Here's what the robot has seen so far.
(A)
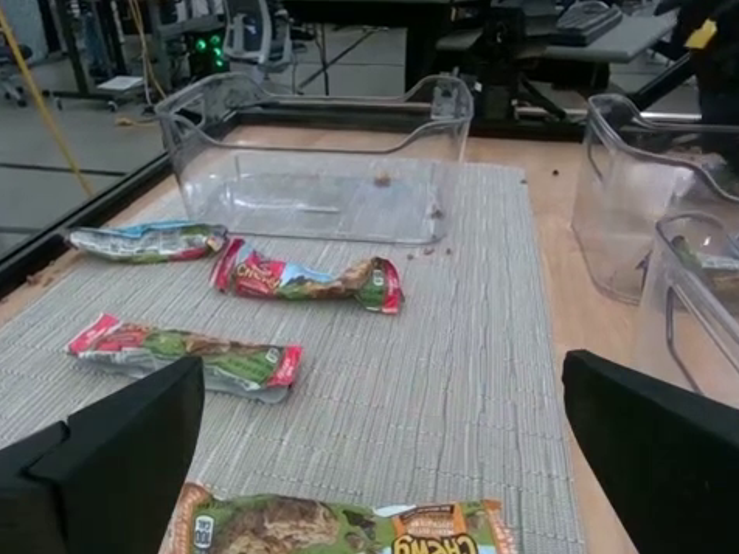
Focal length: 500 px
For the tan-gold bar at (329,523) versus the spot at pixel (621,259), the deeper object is the spot at pixel (621,259).
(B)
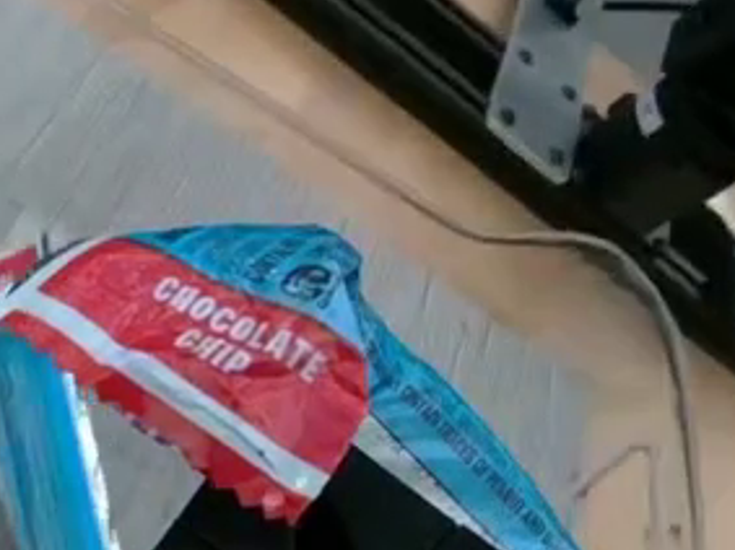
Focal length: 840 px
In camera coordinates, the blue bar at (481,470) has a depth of 5 in.
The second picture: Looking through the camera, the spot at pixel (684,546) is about 15 in away.
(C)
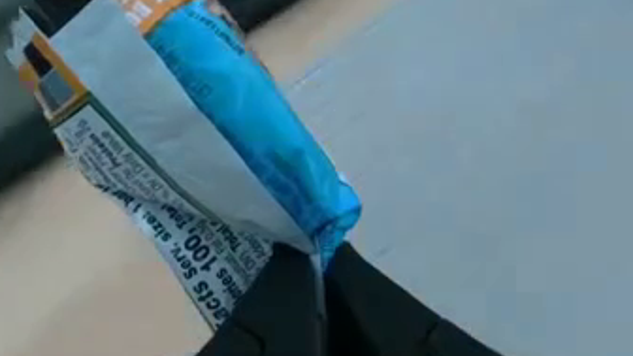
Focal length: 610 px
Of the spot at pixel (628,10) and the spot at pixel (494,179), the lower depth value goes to the spot at pixel (494,179).
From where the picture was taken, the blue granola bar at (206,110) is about 4 in away.
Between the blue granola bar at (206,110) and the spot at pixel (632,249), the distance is 9 in.
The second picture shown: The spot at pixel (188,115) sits 12 in from the camera.
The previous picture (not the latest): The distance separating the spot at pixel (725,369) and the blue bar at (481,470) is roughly 15 in.
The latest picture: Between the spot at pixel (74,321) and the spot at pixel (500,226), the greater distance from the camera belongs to the spot at pixel (500,226).
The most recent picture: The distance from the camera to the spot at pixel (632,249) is 11 in.
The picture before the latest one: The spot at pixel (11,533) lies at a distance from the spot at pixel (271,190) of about 6 in.
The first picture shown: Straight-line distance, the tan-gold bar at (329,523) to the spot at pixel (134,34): 202 in.
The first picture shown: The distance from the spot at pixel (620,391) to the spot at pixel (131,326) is 11 in.
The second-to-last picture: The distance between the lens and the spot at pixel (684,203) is 16 in.
